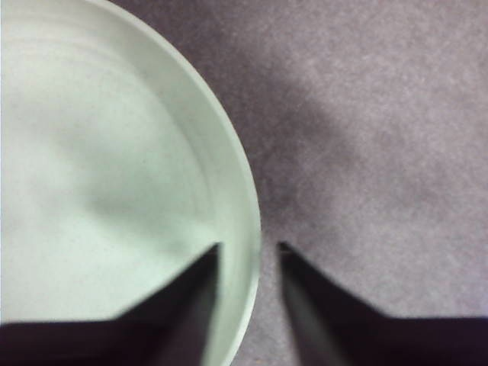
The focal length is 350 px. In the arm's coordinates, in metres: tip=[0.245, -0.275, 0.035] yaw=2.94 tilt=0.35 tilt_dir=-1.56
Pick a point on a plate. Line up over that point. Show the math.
Plate: pixel (126, 173)
Where the gripper would land: (251, 248)
Gap right in the picture ≈ -0.057 m
Gap up in the picture ≈ 0.031 m
Picture right, in the arm's axes = (cos(yaw), sin(yaw)) = (cos(2.94), sin(2.94)) = (-0.980, 0.200)
Picture up, in the arm's axes = (-sin(yaw), cos(yaw)) = (-0.200, -0.980)
Move = gap right * picture right + gap up * picture up = -0.057 * (-0.980, 0.200) + 0.031 * (-0.200, -0.980) = (0.050, -0.042) m
Target = tip + move = (0.245, -0.275) + (0.050, -0.042) = (0.295, -0.317) m
Length of the move = sqrt(0.050^2 + (-0.042)^2) = 0.065 m
Lined up before the move (within 0.02 m)? 0.065 >= 0.02, so no
